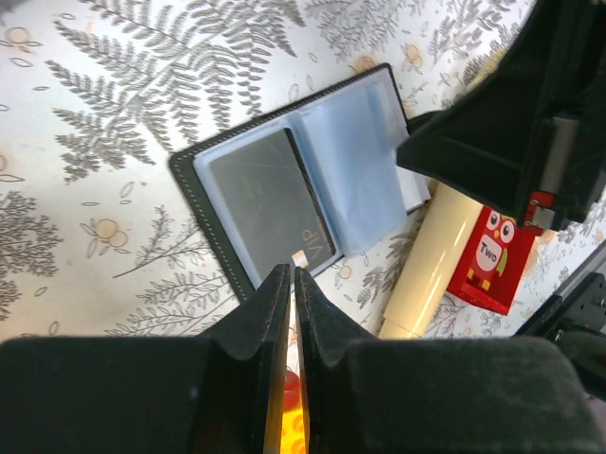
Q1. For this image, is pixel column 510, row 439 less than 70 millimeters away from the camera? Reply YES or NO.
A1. YES

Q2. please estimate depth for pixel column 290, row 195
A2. 216 millimeters

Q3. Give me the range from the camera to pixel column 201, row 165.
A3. 191 millimeters

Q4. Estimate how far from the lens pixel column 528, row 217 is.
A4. 151 millimeters

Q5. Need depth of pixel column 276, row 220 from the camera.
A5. 214 millimeters

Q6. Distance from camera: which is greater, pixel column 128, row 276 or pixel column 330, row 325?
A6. pixel column 128, row 276

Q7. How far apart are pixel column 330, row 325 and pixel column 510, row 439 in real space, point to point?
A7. 59 millimeters

